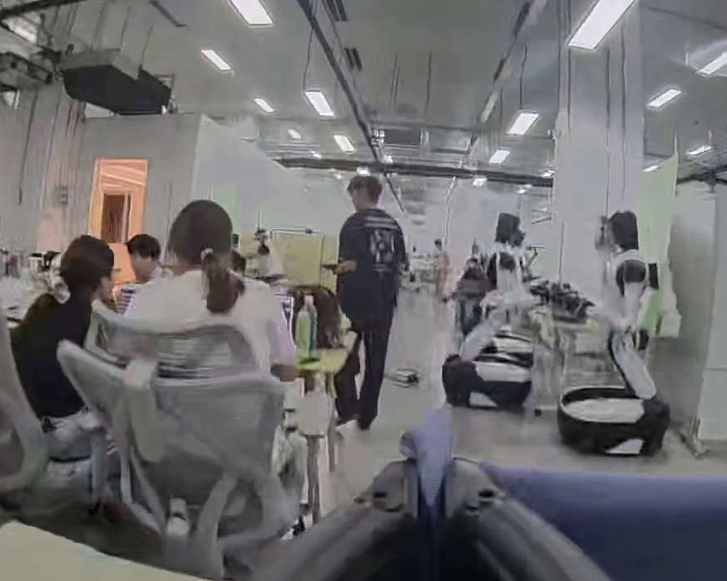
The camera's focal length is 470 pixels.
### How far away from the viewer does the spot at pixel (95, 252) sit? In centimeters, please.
144.0 cm

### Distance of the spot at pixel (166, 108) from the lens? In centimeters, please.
665.0 cm

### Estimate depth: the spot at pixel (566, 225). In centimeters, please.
538.7 cm

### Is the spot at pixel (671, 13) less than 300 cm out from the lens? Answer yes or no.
No

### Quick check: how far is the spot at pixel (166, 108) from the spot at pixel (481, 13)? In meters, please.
5.018 m

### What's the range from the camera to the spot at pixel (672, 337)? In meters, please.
2.938 m

